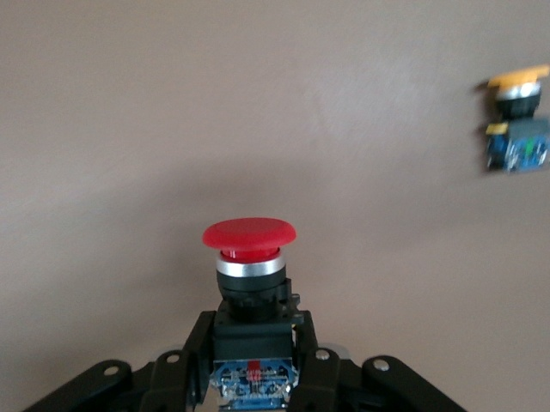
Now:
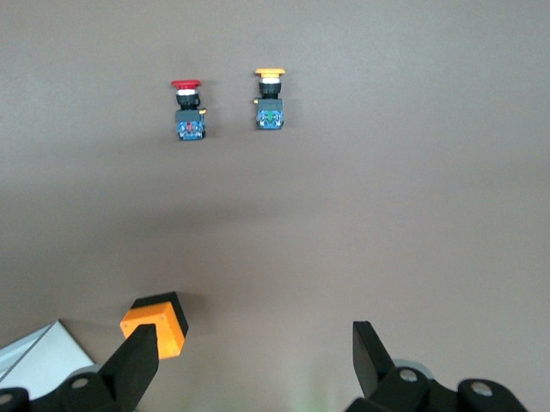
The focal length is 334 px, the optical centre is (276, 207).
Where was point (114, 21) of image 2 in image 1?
[253, 51]
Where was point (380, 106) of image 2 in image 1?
out of view
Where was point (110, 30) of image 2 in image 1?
[248, 67]
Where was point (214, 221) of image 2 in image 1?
[425, 327]
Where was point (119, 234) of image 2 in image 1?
hidden
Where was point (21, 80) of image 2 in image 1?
[120, 167]
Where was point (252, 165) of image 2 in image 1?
[480, 230]
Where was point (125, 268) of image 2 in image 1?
out of view
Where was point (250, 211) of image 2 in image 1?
[481, 302]
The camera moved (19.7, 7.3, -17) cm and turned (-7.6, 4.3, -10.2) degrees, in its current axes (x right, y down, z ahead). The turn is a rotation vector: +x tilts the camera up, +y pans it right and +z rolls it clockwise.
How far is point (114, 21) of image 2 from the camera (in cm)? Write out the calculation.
Same point in image 1: (253, 51)
Lens distortion: small
With the camera's turn undone = (253, 51) rotated by (7.6, -4.3, 10.2) degrees = (260, -12)
Disparity in x = 260 - 114 = 146 px
Pixels from centre = 260 - 276 = -16 px
Depth = (focal length * move right - pixels from centre * move ahead) / disparity = (334 * 19.7 - (-16) * (-17)) / 146 = (6579.8 - 272) / 146 = 6307.8 / 146 = 43.2 cm
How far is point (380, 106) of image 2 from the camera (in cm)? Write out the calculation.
Same point in image 1: out of view, so can't triangulate
Depth by eye ≈ 46.5 cm
